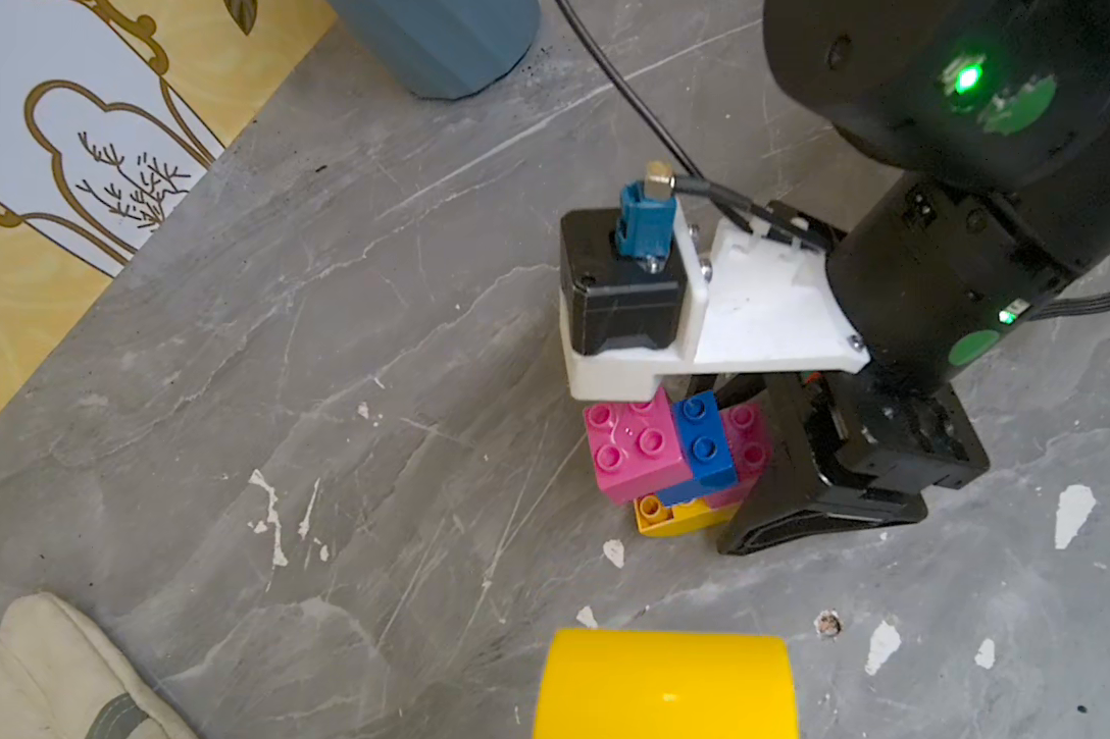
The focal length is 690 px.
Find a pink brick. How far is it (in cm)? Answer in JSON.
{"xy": [629, 432], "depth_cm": 24.6}
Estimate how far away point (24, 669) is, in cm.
35.2
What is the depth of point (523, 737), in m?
0.293
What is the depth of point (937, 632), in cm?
26.9
